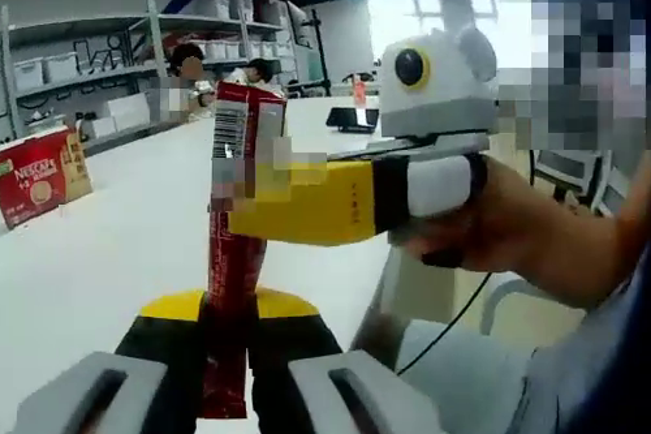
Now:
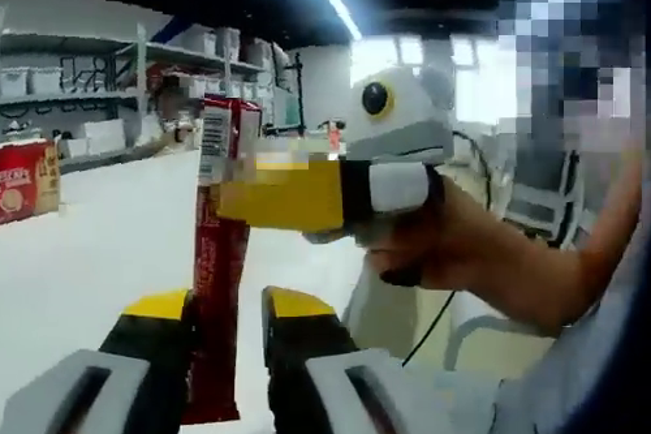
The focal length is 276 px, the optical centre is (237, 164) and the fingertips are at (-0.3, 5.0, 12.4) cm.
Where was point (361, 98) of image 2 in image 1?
[393, 65]
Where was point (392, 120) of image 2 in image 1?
[429, 91]
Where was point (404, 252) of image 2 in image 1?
[443, 235]
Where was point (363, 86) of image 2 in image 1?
[396, 52]
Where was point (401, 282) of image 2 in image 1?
[442, 263]
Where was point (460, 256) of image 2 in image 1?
[503, 233]
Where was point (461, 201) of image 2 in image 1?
[504, 178]
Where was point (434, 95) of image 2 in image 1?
[474, 64]
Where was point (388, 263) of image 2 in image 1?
[427, 248]
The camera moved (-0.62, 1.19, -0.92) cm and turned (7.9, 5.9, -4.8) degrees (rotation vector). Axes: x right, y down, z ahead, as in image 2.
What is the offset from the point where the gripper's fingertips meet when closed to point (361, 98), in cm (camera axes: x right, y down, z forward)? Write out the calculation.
Same point in image 1: (393, 65)
Lens distortion: too large to triangulate
Estimated depth ≈ 18.1 cm
Right of the camera ≈ 9.0 cm
Down from the camera ≈ -4.8 cm
Offset = (right, down, depth) - fingertips = (9.0, -4.8, 18.1) - (-0.3, 5.0, 12.4) = (9.3, -9.8, 5.7) cm
Would closing now pinch that exact spot? no
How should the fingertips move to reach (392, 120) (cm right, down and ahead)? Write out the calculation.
Same point in image 1: (429, 91)
Lens distortion: too large to triangulate
Estimated depth ≈ 15.6 cm
Right of the camera ≈ 10.0 cm
Down from the camera ≈ -2.8 cm
Offset = (right, down, depth) - fingertips = (10.0, -2.8, 15.6) - (-0.3, 5.0, 12.4) = (10.3, -7.8, 3.2) cm
Would closing now pinch that exact spot? no
